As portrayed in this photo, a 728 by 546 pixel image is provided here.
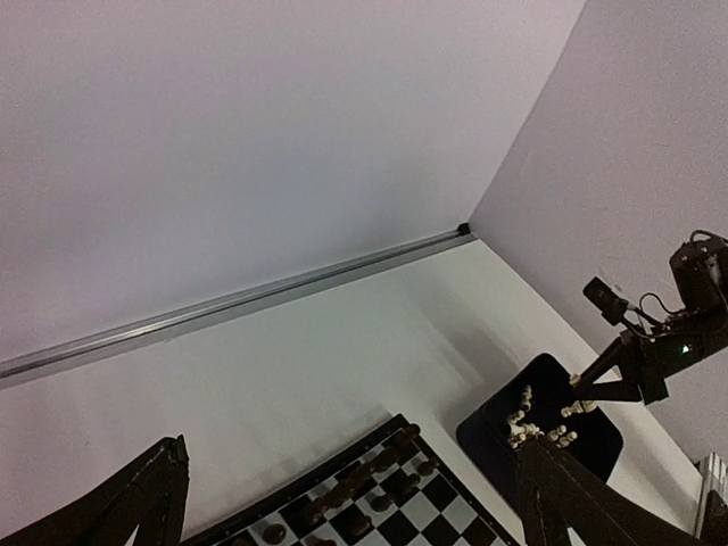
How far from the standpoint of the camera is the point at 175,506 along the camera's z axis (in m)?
0.08

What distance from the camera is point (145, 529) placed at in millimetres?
73

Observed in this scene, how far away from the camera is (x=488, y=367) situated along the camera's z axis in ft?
1.69

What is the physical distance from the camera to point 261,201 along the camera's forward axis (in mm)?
411

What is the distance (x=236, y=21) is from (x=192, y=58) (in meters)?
0.04

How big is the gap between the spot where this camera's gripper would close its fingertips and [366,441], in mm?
294

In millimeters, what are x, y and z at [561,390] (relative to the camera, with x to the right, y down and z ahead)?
(294, 175, 475)

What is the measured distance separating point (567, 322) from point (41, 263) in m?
0.83

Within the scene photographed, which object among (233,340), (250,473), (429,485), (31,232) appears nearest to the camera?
(31,232)

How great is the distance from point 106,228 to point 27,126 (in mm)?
124

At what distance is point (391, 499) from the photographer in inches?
12.46

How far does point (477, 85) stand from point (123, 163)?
1.552 ft

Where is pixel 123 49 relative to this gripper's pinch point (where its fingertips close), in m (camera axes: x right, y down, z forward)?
(-0.164, -0.207, 0.119)

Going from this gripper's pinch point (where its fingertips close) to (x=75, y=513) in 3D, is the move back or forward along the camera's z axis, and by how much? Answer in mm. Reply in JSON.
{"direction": "back", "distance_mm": 42}

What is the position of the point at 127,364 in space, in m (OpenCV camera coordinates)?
(-0.233, 0.101, 0.345)

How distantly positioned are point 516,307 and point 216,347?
0.51m

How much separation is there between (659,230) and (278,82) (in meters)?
0.65

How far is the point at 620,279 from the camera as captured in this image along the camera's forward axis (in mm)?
601

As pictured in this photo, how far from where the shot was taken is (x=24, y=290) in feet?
0.90

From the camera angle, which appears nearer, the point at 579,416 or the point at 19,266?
the point at 19,266

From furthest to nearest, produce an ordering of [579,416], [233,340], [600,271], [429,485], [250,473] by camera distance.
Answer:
[600,271], [579,416], [233,340], [429,485], [250,473]

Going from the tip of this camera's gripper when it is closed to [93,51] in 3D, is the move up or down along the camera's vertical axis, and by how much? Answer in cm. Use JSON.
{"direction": "up", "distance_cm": 20.2}

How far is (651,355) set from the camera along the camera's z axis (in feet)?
0.99

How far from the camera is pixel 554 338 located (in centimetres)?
61.7

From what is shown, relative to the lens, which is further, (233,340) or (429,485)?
(233,340)

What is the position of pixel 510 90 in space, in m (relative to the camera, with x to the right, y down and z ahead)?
(0.261, -0.294, 0.565)
